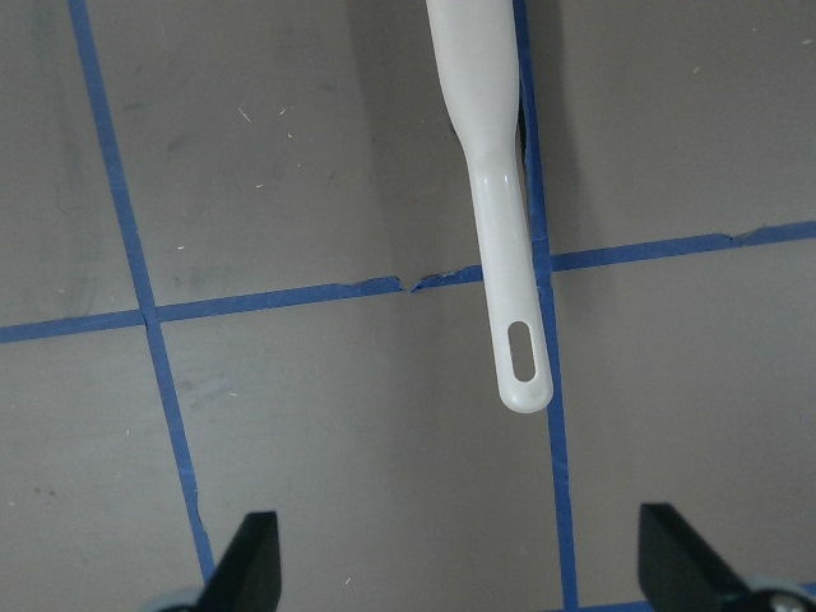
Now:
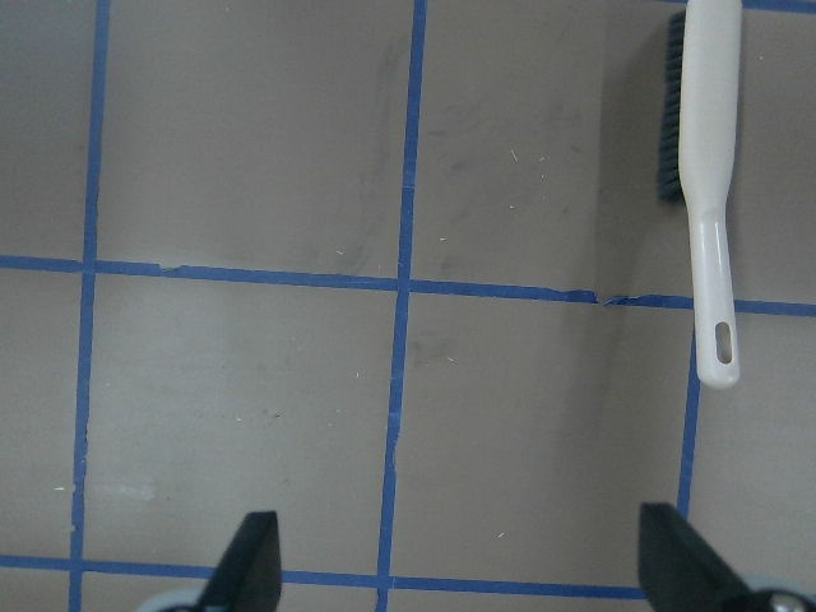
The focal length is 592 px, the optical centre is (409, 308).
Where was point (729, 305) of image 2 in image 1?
[528, 293]
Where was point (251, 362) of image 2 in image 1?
[1, 439]
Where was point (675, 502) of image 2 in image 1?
[554, 515]
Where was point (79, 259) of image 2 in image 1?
out of view
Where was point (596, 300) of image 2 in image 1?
[399, 287]
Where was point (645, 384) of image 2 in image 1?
[487, 380]
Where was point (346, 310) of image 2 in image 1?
[89, 359]
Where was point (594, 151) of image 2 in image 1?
[352, 84]
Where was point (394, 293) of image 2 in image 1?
[141, 328]
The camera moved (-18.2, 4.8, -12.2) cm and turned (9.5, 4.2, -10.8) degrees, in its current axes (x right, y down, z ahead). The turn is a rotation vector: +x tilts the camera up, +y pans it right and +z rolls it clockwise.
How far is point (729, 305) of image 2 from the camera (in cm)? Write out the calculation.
Match in image 1: (528, 293)
Lens distortion: small
Corrected for the turn = (528, 293) rotated by (-9.5, -4.2, 10.8) degrees = (476, 409)
Parallax in x = 476 - 729 = -253 px
Pixels from centre = 476 - 409 = 67 px
Depth = (focal length * move right - pixels from centre * move ahead) / parallax = (592 * (-18.2) - 67 * (-12.2)) / (-253) = (-10774.4 - (-817.4)) / (-253) = -9957 / (-253) = 39.4 cm
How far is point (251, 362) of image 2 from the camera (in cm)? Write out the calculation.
Match in image 1: (1, 439)
Lens distortion: small
Corrected for the turn = (1, 439) rotated by (-9.5, -4.2, 10.8) degrees = (-115, 464)
Parallax in x = -115 - 251 = -366 px
Pixels from centre = -115 - 409 = -524 px
Depth = (focal length * move right - pixels from centre * move ahead) / parallax = (592 * (-18.2) - (-524) * (-12.2)) / (-366) = (-10774.4 - 6392.8) / (-366) = -17167.2 / (-366) = 46.9 cm
